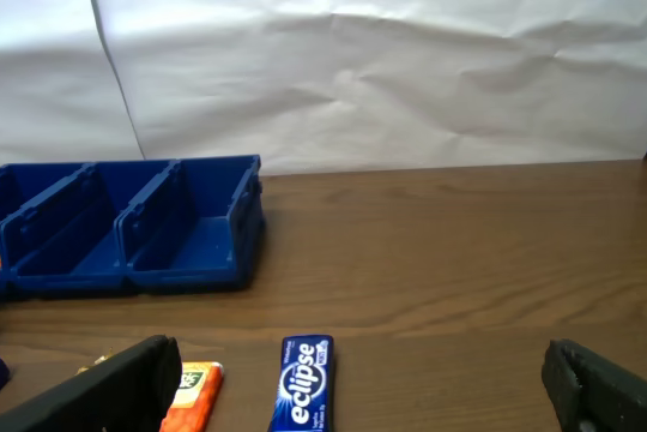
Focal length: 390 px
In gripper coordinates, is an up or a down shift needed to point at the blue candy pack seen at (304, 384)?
Move down.
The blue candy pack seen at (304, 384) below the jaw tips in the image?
Yes.
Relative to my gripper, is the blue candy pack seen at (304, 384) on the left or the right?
Left for the blue candy pack seen at (304, 384).
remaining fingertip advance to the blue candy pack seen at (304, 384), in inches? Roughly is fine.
Close to 4 in.
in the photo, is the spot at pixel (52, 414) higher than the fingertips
No.
